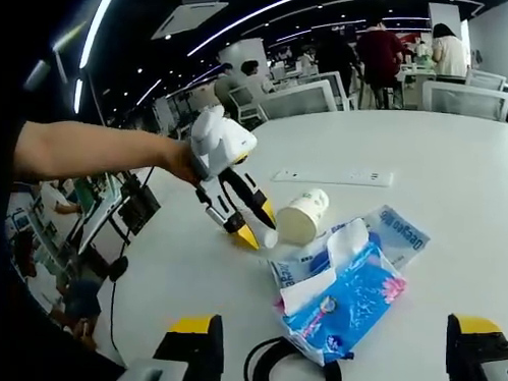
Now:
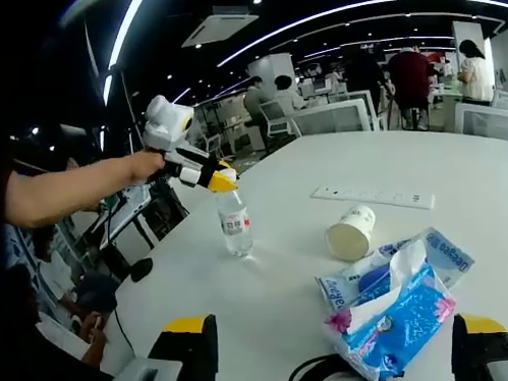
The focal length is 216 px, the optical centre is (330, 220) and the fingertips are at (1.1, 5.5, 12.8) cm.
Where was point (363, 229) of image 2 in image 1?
[310, 212]
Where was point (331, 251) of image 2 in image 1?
[281, 234]
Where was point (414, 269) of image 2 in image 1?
[356, 249]
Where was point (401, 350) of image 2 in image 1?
[346, 332]
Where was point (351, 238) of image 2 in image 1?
[299, 222]
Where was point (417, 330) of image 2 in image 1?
[364, 311]
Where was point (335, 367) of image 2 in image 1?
[288, 349]
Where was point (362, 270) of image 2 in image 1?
[315, 251]
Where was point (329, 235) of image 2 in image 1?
[278, 219]
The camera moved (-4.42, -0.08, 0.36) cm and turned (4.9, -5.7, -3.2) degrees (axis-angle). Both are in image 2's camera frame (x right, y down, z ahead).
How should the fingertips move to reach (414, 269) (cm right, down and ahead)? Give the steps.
In image 1: (356, 249)
Lens distortion: too large to triangulate
Depth by eye ~ 22.2 cm
Right of the camera ~ 9.4 cm
Down from the camera ~ 5.4 cm
Offset = (right, down, depth) - fingertips = (9.4, 5.4, 22.2) - (1.1, 5.5, 12.8) = (8.3, -0.1, 9.4) cm
Between the fingers? no
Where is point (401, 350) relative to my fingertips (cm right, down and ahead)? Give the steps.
In image 1: (346, 332)
Lens distortion: too large to triangulate
Depth by eye ~ 18.3 cm
Right of the camera ~ 7.3 cm
Down from the camera ~ 13.4 cm
Offset = (right, down, depth) - fingertips = (7.3, 13.4, 18.3) - (1.1, 5.5, 12.8) = (6.2, 7.9, 5.5) cm
Between the fingers? no
